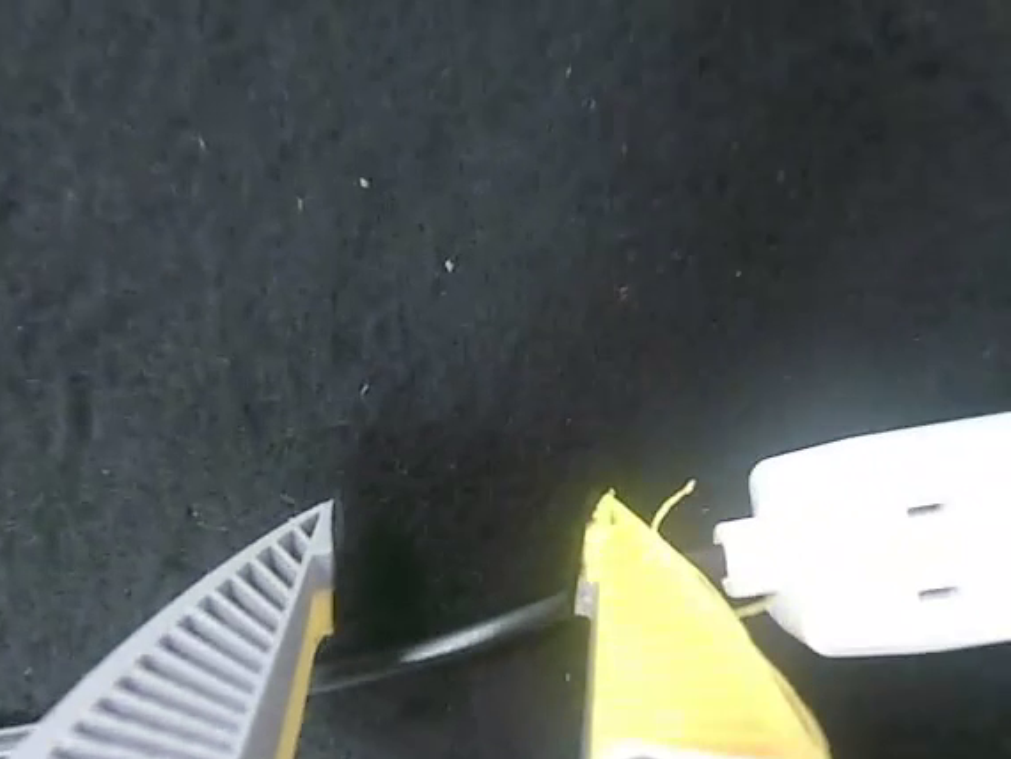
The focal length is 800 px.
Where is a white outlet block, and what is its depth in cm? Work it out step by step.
Pixel: (887, 534)
Endpoints: (856, 436), (886, 654)
Apparent size = √((886 − 856)² + (654 − 436)²) = 220 px
Actual size ≈ 3.1 cm
Depth = focal length × actual size / apparent size = 800 × 3.1 / 220 = 11.3 cm
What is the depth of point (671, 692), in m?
0.084
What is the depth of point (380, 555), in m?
0.133
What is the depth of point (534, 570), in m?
0.134
